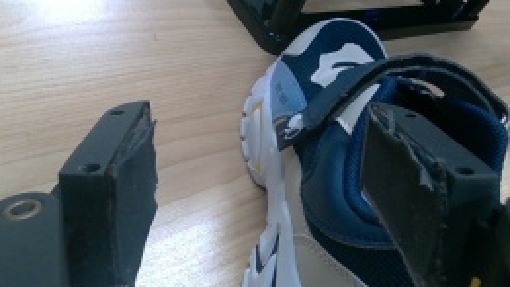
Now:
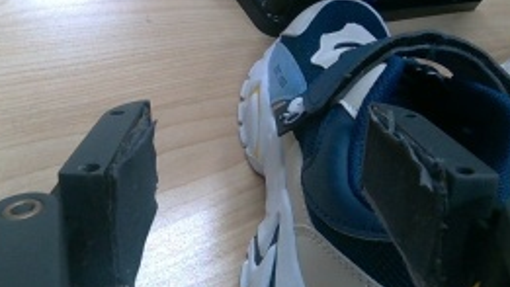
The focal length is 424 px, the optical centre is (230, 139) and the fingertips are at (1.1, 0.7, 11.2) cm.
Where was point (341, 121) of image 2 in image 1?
[338, 138]
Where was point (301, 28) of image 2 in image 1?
[302, 47]
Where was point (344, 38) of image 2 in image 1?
[342, 57]
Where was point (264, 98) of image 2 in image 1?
[266, 114]
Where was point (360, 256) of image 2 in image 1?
[355, 264]
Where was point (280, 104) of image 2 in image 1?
[281, 120]
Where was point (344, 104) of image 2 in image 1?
[341, 122]
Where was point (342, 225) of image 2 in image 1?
[338, 234]
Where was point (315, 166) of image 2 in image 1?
[313, 180]
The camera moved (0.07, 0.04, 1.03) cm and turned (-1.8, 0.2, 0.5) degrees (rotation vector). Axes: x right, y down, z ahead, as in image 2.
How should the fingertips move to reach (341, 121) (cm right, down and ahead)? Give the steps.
Same point in image 1: (338, 138)
Lens distortion: small
Without the rotation = (338, 138) rotated by (1.8, -0.2, -0.5) degrees = (336, 124)
Disparity in x = 336 − 341 = -5 px, too small to triangulate
Depth ≈ 14.3 cm
Right of the camera = (x − centre x) × depth ÷ focal length = (341 − 230) × 14.3 ÷ 424 = 3.7 cm
Down from the camera = (y − centre y) × depth ÷ focal length = (121 − 139) × 14.3 ÷ 424 = -0.6 cm
From the fingertips = (right, down, depth) − fingertips = (3.7, -0.6, 14.3) − (1.1, 0.7, 11.2) = (2.6, -1.3, 3.1) cm
Between the fingers? no
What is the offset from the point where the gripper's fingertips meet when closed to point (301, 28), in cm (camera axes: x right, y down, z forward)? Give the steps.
Same point in image 1: (302, 47)
Lens distortion: small
Without the rotation = (302, 47) rotated by (1.8, -0.2, -0.5) degrees = (300, 32)
Disparity in y = 32 − 28 = 4 px, too small to triangulate
Depth ≈ 22.6 cm
Right of the camera = (x − centre x) × depth ÷ focal length = (301 − 230) × 22.6 ÷ 424 = 3.8 cm
Down from the camera = (y − centre y) × depth ÷ focal length = (28 − 139) × 22.6 ÷ 424 = -5.9 cm
From the fingertips = (right, down, depth) − fingertips = (3.8, -5.9, 22.6) − (1.1, 0.7, 11.2) = (2.7, -6.6, 11.4) cm
Between the fingers? no
